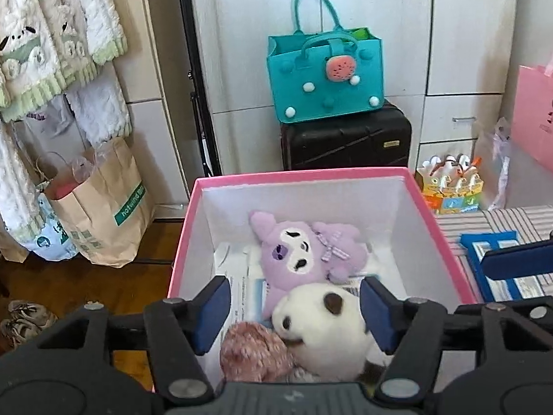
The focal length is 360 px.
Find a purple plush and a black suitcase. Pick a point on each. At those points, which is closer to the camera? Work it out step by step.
Purple plush: at (296, 253), depth ≈ 32.5 cm
Black suitcase: at (376, 137), depth ≈ 93.9 cm
Depths: 32.5 < 93.9
Closer: purple plush
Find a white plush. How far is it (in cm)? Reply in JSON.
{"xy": [317, 319], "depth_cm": 24.9}
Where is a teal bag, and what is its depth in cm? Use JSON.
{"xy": [326, 74], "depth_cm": 85.7}
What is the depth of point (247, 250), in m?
0.381
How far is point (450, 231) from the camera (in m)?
0.421
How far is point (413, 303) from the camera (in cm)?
10.6
